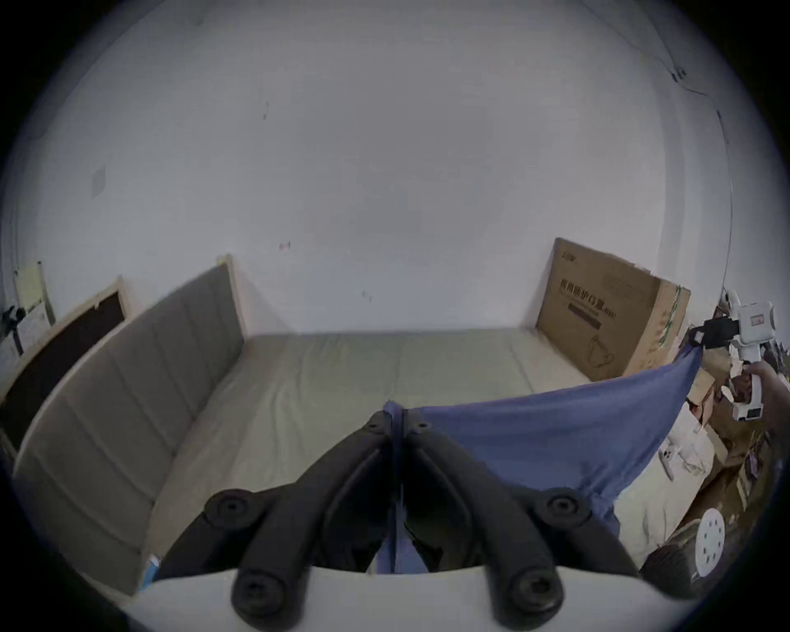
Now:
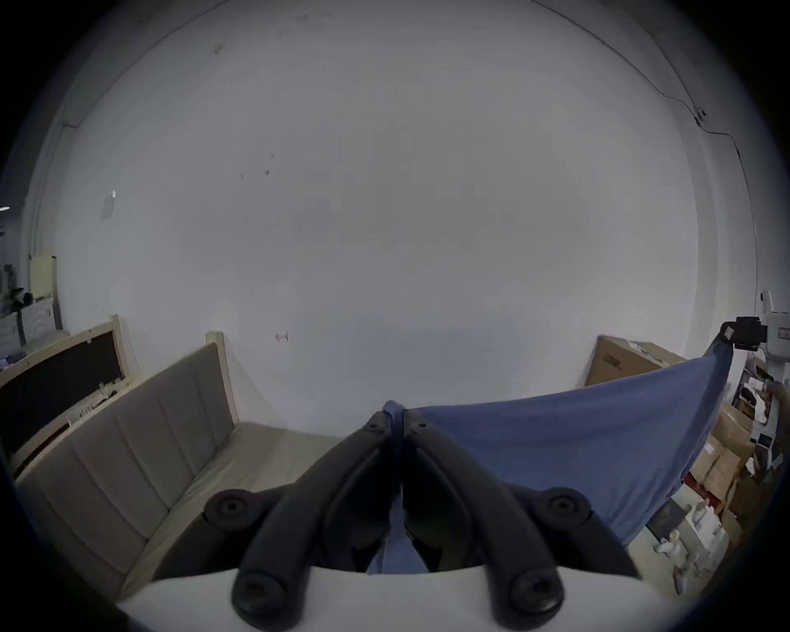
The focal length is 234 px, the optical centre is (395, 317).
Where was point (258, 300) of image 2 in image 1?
[263, 219]
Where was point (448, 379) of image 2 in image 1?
[425, 268]
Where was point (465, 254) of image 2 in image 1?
[431, 167]
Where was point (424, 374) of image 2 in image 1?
[405, 265]
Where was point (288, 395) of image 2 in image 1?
[292, 299]
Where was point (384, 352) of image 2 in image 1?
[371, 248]
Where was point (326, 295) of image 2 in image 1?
[322, 206]
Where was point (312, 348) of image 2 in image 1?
[311, 251]
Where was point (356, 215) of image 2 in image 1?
[342, 142]
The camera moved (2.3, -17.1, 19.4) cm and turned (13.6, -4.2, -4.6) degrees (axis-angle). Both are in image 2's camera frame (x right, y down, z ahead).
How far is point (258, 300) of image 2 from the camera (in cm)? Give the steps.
Same point in image 1: (263, 219)
Lens distortion: too large to triangulate
Estimated depth: about 70.3 cm
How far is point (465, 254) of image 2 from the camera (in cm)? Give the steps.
Same point in image 1: (431, 167)
Lens distortion: too large to triangulate
Estimated depth: about 67.9 cm
